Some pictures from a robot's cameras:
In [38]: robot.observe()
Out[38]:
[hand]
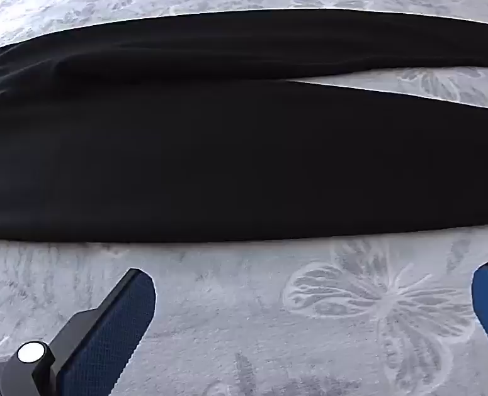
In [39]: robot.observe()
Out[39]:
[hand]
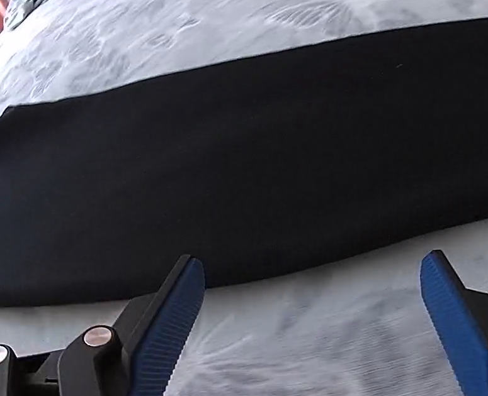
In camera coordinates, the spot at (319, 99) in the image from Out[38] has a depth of 0.354 metres.
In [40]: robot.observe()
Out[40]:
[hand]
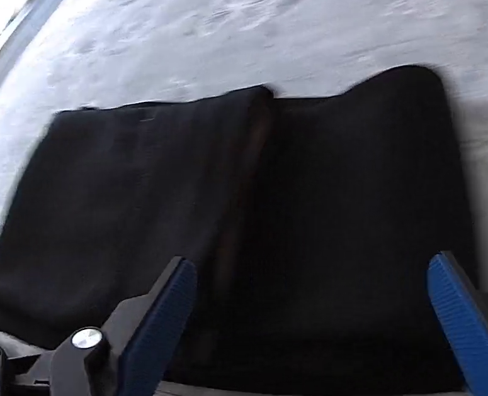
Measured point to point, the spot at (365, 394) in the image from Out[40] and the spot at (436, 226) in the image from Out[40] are 0.086 metres apart.
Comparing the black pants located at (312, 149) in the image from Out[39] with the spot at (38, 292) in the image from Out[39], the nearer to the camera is the black pants located at (312, 149) in the image from Out[39].
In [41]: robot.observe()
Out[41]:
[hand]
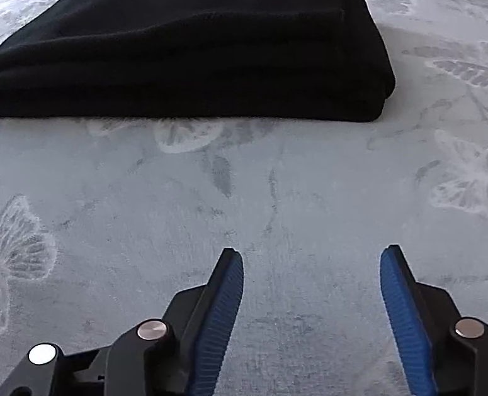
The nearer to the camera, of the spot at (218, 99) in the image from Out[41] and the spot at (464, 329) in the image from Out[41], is the spot at (464, 329) in the image from Out[41].
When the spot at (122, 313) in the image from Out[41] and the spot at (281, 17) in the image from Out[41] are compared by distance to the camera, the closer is the spot at (122, 313) in the image from Out[41].
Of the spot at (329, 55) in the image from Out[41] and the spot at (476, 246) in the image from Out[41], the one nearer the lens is the spot at (476, 246) in the image from Out[41].
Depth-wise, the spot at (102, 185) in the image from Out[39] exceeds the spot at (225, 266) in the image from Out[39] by 0.069 metres.
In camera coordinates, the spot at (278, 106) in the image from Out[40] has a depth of 0.236 metres.
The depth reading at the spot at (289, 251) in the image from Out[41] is 0.162 metres.
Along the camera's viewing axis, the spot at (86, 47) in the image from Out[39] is 0.480 metres out.
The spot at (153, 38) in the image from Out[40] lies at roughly 0.464 metres from the camera.
